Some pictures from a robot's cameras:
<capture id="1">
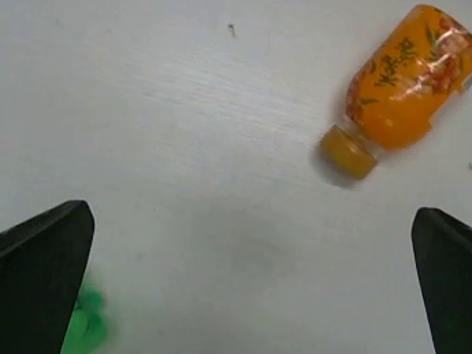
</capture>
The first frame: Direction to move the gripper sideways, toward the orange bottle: right.
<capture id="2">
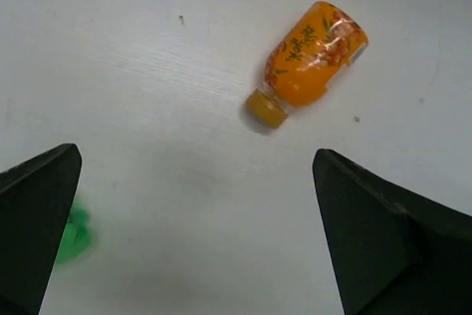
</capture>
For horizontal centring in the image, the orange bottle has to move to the left.
